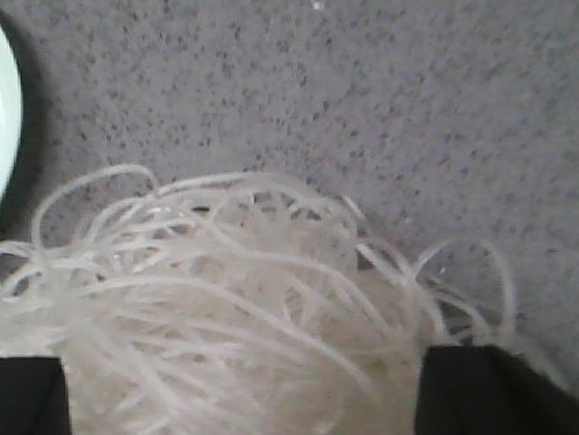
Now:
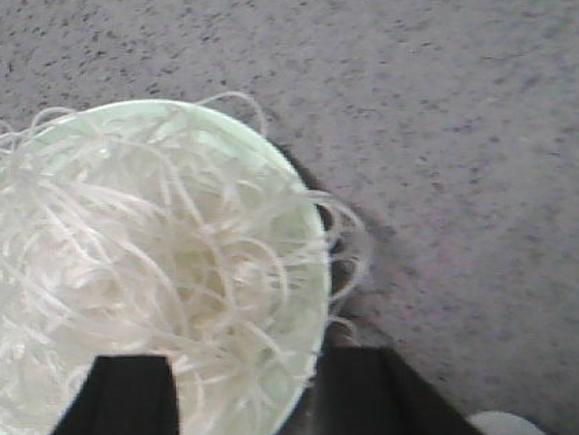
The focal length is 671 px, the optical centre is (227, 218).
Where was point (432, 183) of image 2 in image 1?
out of view
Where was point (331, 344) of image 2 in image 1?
[28, 159]
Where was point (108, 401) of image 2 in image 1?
on the gripper
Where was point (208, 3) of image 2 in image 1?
out of view
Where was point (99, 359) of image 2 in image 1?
on the gripper
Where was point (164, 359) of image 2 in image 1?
on the gripper
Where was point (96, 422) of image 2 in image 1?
on the gripper
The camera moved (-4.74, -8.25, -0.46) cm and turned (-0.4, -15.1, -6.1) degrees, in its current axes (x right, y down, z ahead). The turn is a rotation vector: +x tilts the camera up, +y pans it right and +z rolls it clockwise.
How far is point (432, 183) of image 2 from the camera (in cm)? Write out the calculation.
Match in image 1: out of view, so can't triangulate
Depth ~ 29.6 cm
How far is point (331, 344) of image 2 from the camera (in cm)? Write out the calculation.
Match in image 1: (28, 159)
Lens distortion: small
With the camera's turn undone = (28, 159) rotated by (0.4, 15.1, 6.1) degrees = (217, 146)
Parallax in y = 146 - 344 = -198 px
Pixels from centre = 146 - 218 = -72 px
Depth = (focal length * move down - pixels from centre * move ahead) / parallax = (671 * (-8.25) - (-72) * (-0.46)) / (-198) = (-5535.75 - 33.12) / (-198) = -5568.87 / (-198) = 28.1 cm
